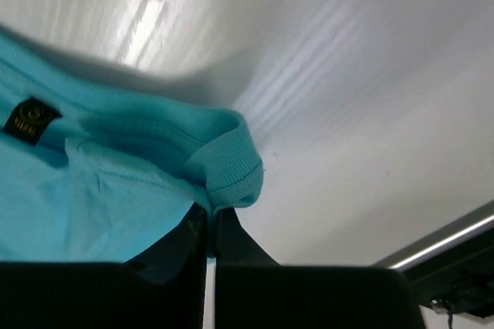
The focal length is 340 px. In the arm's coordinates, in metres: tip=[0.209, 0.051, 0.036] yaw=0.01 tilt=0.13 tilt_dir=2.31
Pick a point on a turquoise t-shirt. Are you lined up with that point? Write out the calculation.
Turquoise t-shirt: pixel (117, 169)
Going straight down, the gripper lands at: (221, 157)
Gap right in the picture: about -0.047 m
Gap up in the picture: about 0.005 m (measured in the arm's xy plane; from this camera angle, the point appears below the landing spot)
Picture right, in the arm's axes = (cos(yaw), sin(yaw)) = (cos(0.01), sin(0.01)) = (1.000, 0.010)
Picture up, in the arm's axes = (-sin(yaw), cos(yaw)) = (-0.010, 1.000)
Move = gap right * picture right + gap up * picture up = -0.047 * (1.000, 0.010) + 0.005 * (-0.010, 1.000) = (-0.047, 0.005) m
New position = tip + move = (0.209, 0.051) + (-0.047, 0.005) = (0.162, 0.056) m
Length of the move = sqrt((-0.047)^2 + 0.005^2) = 0.047 m
Lined up (within 0.02 m)? 0.047 >= 0.02, so no
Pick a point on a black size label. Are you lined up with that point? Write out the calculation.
Black size label: pixel (30, 118)
Going straight down, the gripper lands at: (221, 157)
Gap right in the picture: about -0.088 m
Gap up in the picture: about 0.023 m
Picture right, in the arm's axes = (cos(yaw), sin(yaw)) = (cos(0.01), sin(0.01)) = (1.000, 0.010)
Picture up, in the arm's axes = (-sin(yaw), cos(yaw)) = (-0.010, 1.000)
Move = gap right * picture right + gap up * picture up = -0.088 * (1.000, 0.010) + 0.023 * (-0.010, 1.000) = (-0.088, 0.022) m
New position = tip + move = (0.209, 0.051) + (-0.088, 0.022) = (0.121, 0.073) m
Length of the move = sqrt((-0.088)^2 + 0.022^2) = 0.091 m
Lined up (within 0.02 m)? 0.091 >= 0.02, so no
